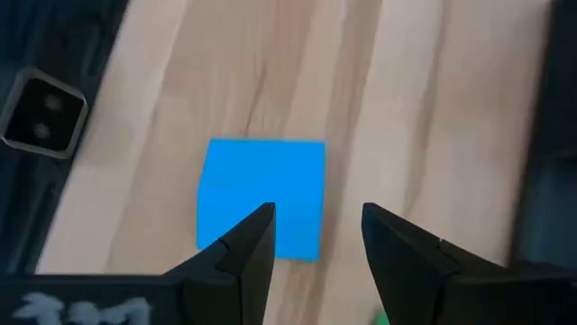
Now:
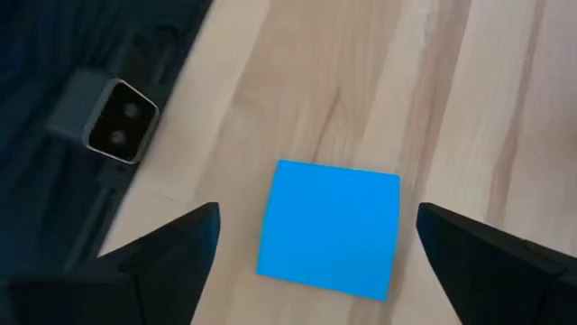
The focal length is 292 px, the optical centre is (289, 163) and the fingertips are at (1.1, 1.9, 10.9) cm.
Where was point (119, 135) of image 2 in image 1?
[43, 127]
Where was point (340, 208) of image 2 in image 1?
[268, 177]
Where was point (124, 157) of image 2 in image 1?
[55, 148]
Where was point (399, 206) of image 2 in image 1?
[326, 171]
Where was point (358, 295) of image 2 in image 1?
[294, 258]
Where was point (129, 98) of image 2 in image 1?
[48, 91]
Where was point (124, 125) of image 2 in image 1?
[48, 118]
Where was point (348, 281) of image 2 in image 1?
[280, 245]
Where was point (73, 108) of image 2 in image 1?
out of view
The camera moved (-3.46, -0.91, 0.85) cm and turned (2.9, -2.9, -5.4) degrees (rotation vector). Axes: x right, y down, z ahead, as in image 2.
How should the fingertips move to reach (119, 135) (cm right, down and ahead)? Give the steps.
Match in image 1: (43, 127)
Lens distortion: small
Corrected for the turn = (43, 127) rotated by (-2.9, 2.9, 5.4) degrees = (72, 122)
Disparity in x = 72 − 119 = -47 px
Pixels from centre = 72 − 289 = -217 px
Depth = (focal length × move right − pixels from centre × move ahead) / disparity = (292 × (-3.46) − (-217) × 0.85) / (-47) = (-1010.32 − (-184.45)) / (-47) = -825.87 / (-47) = 17.6 cm
Right of the camera ≈ -10.4 cm
Down from the camera ≈ -1.7 cm
From the fingertips = (right, down, depth) − fingertips = (-10.4, -1.7, 17.6) − (1.1, 1.9, 10.9) = (-11.5, -3.6, 6.7) cm
Between the fingers? no
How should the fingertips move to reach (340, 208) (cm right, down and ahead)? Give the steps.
Match in image 1: (268, 177)
Lens distortion: small
Corrected for the turn = (268, 177) rotated by (-2.9, 2.9, 5.4) degrees = (281, 190)
Disparity in x = 281 − 340 = -59 px
Pixels from centre = 281 − 289 = -8 px
Depth = (focal length × move right − pixels from centre × move ahead) / disparity = (292 × (-3.46) − (-8) × 0.85) / (-59) = (-1010.32 − (-6.8)) / (-59) = -1003.52 / (-59) = 17.0 cm
Right of the camera = (x − centre x) × depth / focal length = (340 − 289) × 17.0 / 292 = 3.0 cm
Down from the camera = (y − centre y) × depth / focal length = (208 − 163) × 17.0 / 292 = 2.6 cm
From the fingertips = (right, down, depth) − fingertips = (3.0, 2.6, 17.0) − (1.1, 1.9, 10.9) = (1.9, 0.7, 6.1) cm
Between the fingers? no
